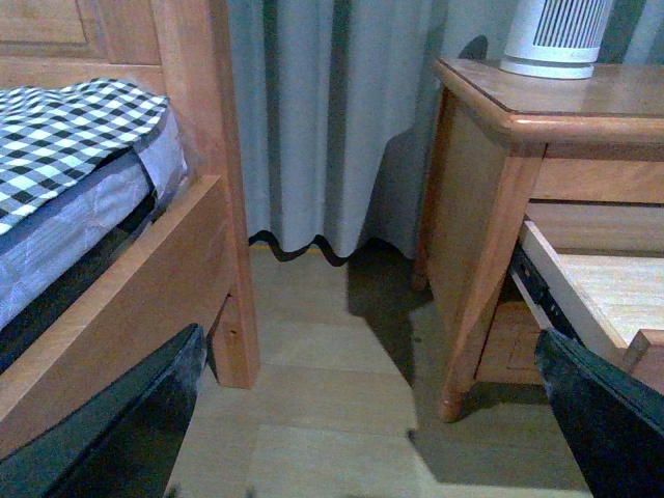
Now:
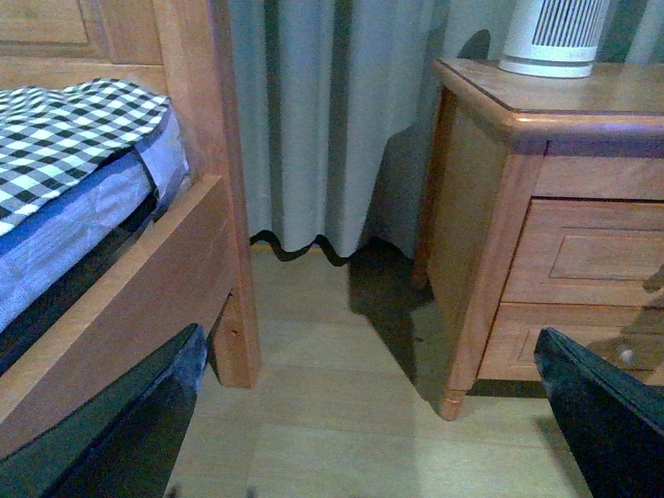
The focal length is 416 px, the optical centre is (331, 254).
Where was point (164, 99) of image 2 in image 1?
[162, 99]
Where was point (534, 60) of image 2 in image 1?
[535, 61]
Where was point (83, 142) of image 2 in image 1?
[81, 142]
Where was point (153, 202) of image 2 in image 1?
[151, 203]
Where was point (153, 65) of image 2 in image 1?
[151, 66]
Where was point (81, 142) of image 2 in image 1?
[79, 142]
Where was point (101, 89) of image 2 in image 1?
[99, 89]
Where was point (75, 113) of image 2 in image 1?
[73, 113]
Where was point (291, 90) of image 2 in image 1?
[290, 91]
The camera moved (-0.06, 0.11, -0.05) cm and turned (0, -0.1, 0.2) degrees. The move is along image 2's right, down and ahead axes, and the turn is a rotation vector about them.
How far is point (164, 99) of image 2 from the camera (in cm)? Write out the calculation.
Match in image 1: (162, 99)
Lens distortion: small
Corrected for the turn = (162, 99) rotated by (0, 0.1, -0.2) degrees = (162, 100)
Shift in x = 162 - 164 = -2 px, too small to triangulate
Depth: about 42.5 cm
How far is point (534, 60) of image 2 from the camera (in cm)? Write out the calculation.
Match in image 1: (535, 61)
Lens distortion: small
Corrected for the turn = (535, 61) rotated by (0, 0.1, -0.2) degrees = (535, 60)
Shift in x = 535 - 534 = 1 px, too small to triangulate
Depth: about 57.4 cm
